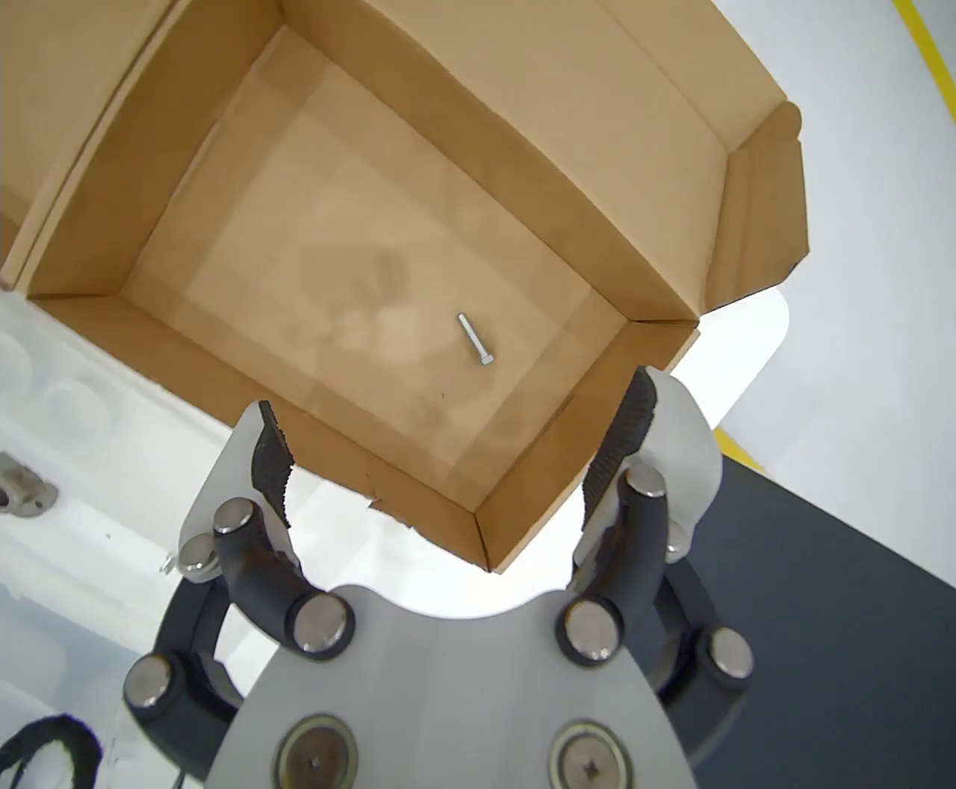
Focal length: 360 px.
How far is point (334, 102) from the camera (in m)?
0.219
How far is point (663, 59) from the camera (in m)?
0.261
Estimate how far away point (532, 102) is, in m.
0.182
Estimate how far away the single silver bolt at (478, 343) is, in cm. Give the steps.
Real size ≈ 4.1 cm
Edge pixels: (462, 312), (489, 363)
Size in the image = √((489 - 462)² + (363 - 312)²) = 58 px
Depth = focal length × real size / size in the image = 360 × 4.1 / 58 = 25.4 cm
